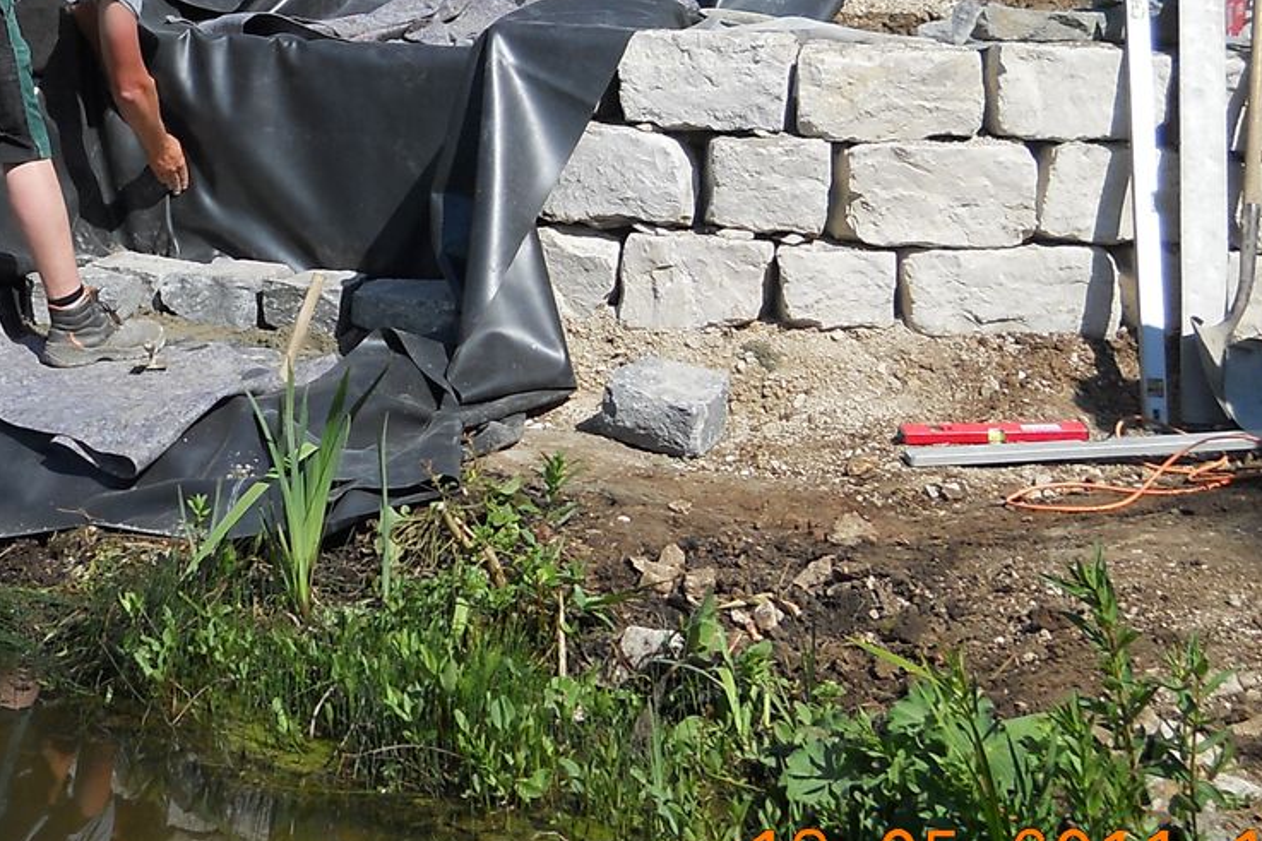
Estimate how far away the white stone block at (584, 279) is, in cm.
588.3
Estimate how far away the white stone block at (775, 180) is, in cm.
577.7
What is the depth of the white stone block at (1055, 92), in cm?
571.9
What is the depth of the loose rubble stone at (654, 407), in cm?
530.9
